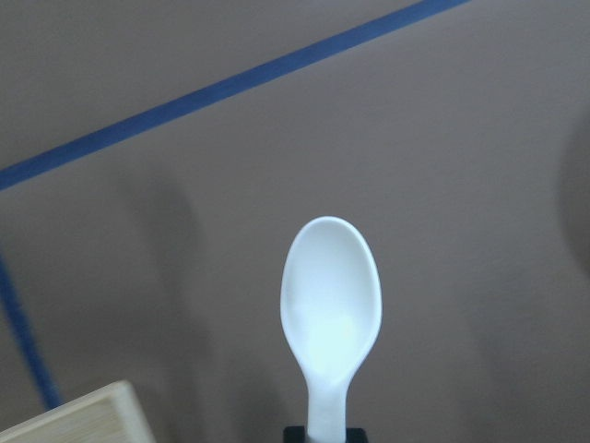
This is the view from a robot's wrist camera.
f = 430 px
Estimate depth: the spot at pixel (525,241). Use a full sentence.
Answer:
Seen from the camera, the spot at pixel (525,241) lies at a depth of 26.3 cm.
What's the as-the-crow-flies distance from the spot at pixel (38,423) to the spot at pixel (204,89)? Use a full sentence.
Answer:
The real-world distance between the spot at pixel (38,423) and the spot at pixel (204,89) is approximately 20.5 cm.
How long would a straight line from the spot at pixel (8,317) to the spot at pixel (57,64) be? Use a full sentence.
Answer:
Measured point to point, the spot at pixel (8,317) and the spot at pixel (57,64) are 14.5 cm apart.
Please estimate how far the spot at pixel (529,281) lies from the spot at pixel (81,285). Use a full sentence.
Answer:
The direct distance between the spot at pixel (529,281) and the spot at pixel (81,285) works out to 26.6 cm.
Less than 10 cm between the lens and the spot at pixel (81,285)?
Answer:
no
